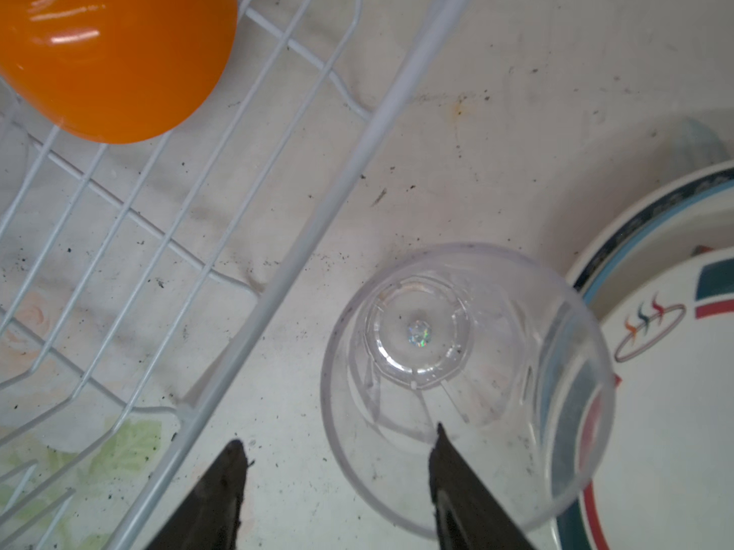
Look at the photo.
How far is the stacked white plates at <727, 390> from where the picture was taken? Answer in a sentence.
The camera is 14.7 cm from the stacked white plates at <727, 390>.
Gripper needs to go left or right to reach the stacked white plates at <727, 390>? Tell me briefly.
I'm going with right.
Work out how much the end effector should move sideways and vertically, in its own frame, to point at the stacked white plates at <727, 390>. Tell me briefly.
It's 17.1 cm to the right and 2.4 cm down.
